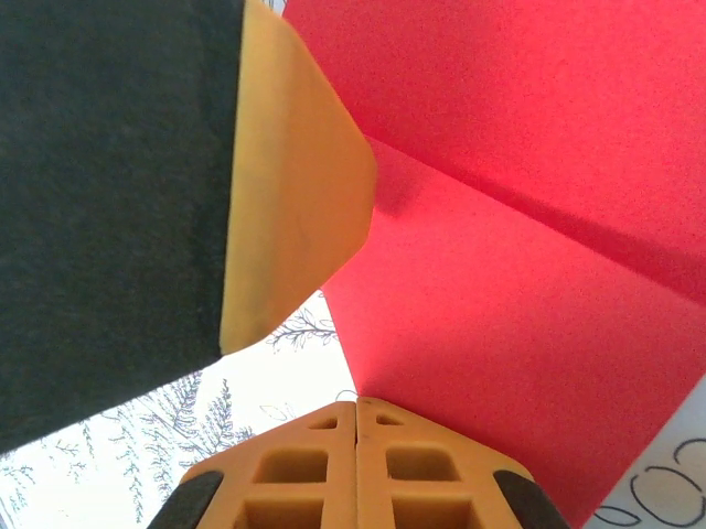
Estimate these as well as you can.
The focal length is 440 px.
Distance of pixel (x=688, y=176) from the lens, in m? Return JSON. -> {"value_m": 0.060}
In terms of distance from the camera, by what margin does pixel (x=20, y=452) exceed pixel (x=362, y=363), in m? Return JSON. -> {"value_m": 0.127}
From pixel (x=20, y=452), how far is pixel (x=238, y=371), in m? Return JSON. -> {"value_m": 0.185}
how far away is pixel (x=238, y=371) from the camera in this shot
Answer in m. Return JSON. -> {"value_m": 0.119}
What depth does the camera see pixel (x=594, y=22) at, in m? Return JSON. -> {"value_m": 0.063}
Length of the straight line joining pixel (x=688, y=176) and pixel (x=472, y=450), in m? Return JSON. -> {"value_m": 0.051}
